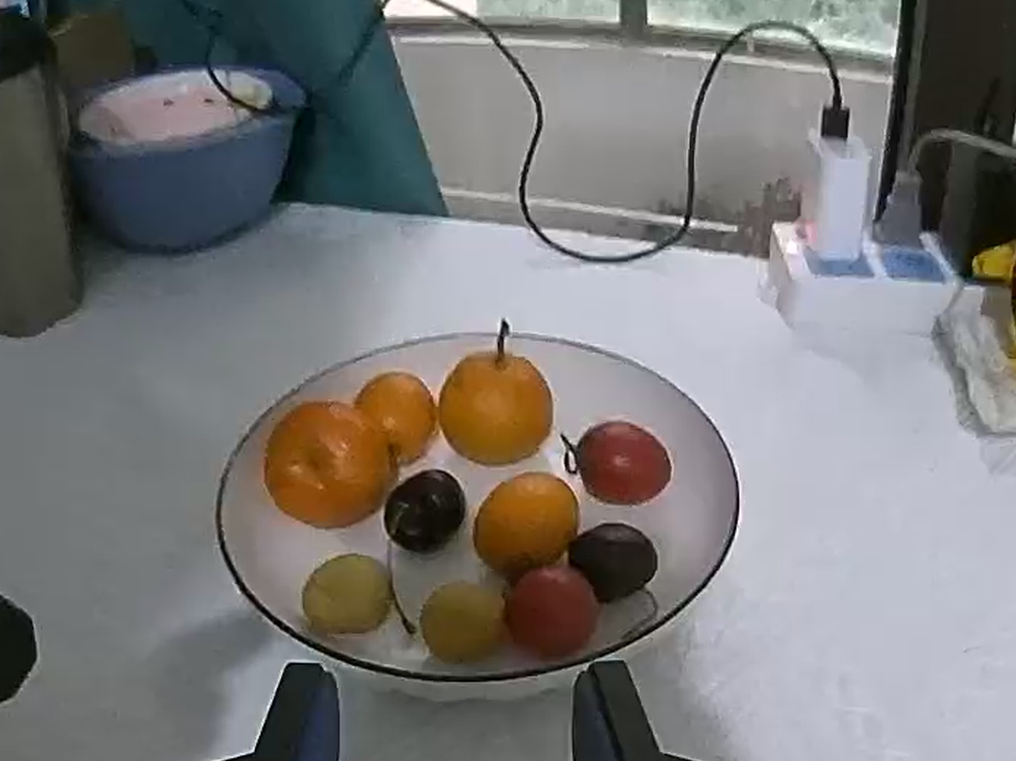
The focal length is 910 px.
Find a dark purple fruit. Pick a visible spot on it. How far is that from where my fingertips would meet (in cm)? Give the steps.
Where the fingertips would meet: pixel (467, 701), depth ≈ 12.9 cm
Dark purple fruit: pixel (429, 501), depth ≈ 30.5 cm
Ahead = object depth − fingertip depth = 30.5 − 12.9 = 17.6 cm
Right of the fingertips ≈ -1.1 cm
Down from the fingertips ≈ -2.0 cm
Total distance = √(ahead² + right² + down²) = √(17.6² + (-1.1)² + (-2.0)²) = 17.7 cm
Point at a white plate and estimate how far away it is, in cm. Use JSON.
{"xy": [592, 382], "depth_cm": 36.2}
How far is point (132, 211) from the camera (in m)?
0.491
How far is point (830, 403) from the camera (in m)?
0.378
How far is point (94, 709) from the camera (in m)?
0.273
